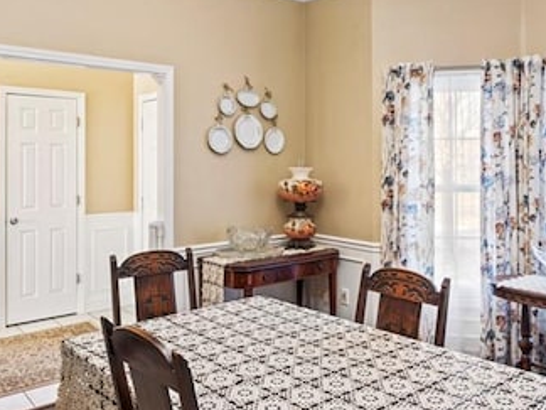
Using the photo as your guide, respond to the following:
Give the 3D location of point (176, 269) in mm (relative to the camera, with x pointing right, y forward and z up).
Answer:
(-505, 2883, -329)

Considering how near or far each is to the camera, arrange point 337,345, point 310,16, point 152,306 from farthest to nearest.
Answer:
point 310,16
point 152,306
point 337,345

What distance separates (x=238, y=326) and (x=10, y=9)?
7.27 feet

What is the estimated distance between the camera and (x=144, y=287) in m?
2.80

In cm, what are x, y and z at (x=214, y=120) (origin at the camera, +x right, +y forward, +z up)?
(-42, 394, 63)

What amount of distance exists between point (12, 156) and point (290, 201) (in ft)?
8.55

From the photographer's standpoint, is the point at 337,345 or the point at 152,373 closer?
the point at 152,373

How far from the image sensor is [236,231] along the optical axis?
383cm

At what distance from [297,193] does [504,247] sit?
1.50m

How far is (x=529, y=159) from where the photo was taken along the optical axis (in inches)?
133

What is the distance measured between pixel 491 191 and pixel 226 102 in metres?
1.98

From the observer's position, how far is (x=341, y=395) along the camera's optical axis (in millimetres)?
1632

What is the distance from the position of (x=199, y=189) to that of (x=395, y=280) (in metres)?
1.89

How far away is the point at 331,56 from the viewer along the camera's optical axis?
13.8 feet

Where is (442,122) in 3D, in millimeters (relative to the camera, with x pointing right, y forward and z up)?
(1216, 3771, 596)

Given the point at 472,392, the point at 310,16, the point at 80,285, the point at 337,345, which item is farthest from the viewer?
the point at 80,285

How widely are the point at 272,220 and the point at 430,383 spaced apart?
2693mm

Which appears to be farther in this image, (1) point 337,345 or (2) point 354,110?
(2) point 354,110

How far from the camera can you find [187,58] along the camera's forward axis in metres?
3.78

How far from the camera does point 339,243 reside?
13.8ft

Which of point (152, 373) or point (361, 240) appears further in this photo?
point (361, 240)

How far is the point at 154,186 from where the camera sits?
5375 millimetres

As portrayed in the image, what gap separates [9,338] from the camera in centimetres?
467
